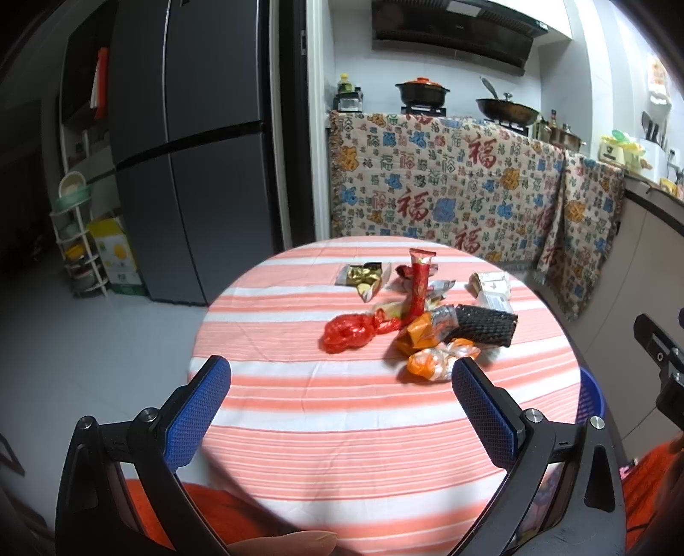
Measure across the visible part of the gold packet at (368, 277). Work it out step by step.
Real span ~ 7.6 cm
Endpoints: (347, 264), (382, 286)
Span in the image = sqrt((382 - 347)**2 + (286 - 264)**2) = 41 px
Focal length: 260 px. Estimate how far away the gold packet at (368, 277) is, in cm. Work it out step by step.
Depth = focal length * real span / span in the image = 260 * 7.6 / 41 = 48.2 cm
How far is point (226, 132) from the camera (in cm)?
68.6
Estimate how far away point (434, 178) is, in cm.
81.3
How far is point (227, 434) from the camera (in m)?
0.235
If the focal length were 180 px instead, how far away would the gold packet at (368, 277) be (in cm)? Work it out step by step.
Depth = focal length * real span / span in the image = 180 * 7.6 / 41 = 33.4 cm
